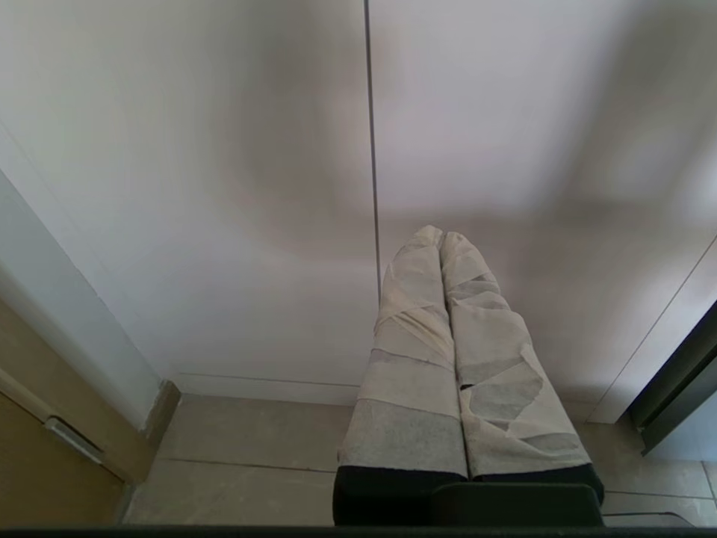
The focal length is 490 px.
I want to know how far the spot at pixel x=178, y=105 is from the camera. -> 0.543 m from the camera.
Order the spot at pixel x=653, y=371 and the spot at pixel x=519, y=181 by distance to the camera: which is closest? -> The spot at pixel x=519, y=181, it seems.
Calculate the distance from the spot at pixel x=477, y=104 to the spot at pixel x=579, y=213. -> About 0.209 m.
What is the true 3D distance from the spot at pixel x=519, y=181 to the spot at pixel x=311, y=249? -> I get 0.304 m.
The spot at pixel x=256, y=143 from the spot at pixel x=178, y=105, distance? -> Close to 0.089 m.
